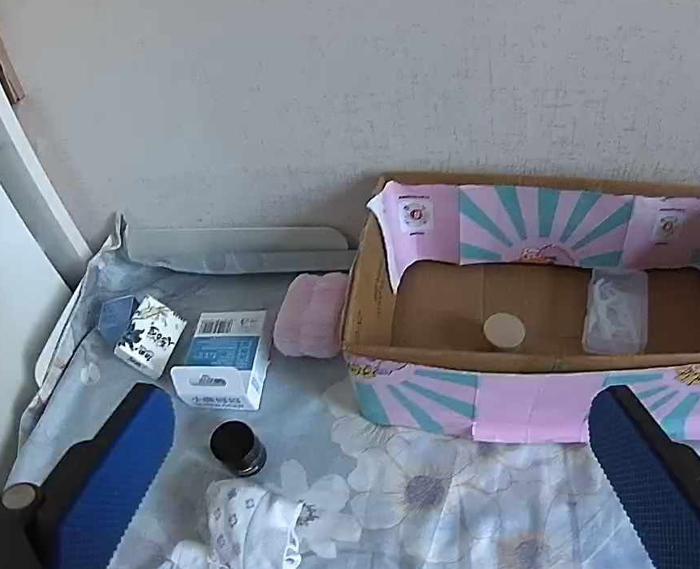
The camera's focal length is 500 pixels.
- camera to point (x=599, y=568) distance pls
Options: 0.257 m | 0.508 m | 0.361 m
- 0.257 m
- Let me know the depth of point (x=282, y=359).
Options: 0.100 m | 0.048 m | 0.208 m | 0.432 m
- 0.432 m
- What distance separates point (x=631, y=161) from the camera?
Options: 1.295 m | 0.848 m | 0.364 m | 0.556 m
- 0.364 m
- Work out how far point (x=374, y=431) is from the camera's viewpoint.
Options: 0.371 m | 0.783 m | 0.256 m | 0.539 m
- 0.371 m
- Say the depth of point (x=234, y=40).
Options: 0.341 m | 0.549 m
- 0.341 m
- Find the distance between point (x=332, y=495) and the camera.
Options: 1.454 m | 0.343 m | 0.706 m | 0.166 m
- 0.343 m
- Could you estimate how far point (x=185, y=7) is from the camera?
Options: 0.321 m | 0.157 m | 1.355 m | 0.660 m
- 0.321 m
